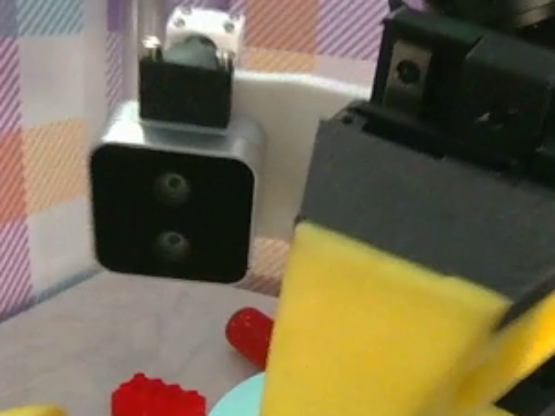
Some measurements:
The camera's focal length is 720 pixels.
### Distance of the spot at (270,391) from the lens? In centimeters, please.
Approx. 10.1 centimeters.

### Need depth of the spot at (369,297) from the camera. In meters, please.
Approx. 0.100 meters.

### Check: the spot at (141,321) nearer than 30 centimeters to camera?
No.

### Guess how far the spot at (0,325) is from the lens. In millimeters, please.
Approx. 697 millimeters.

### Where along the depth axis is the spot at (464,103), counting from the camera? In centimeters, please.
Approx. 14.4 centimeters.

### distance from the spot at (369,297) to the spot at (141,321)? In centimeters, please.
Approx. 63.5 centimeters.

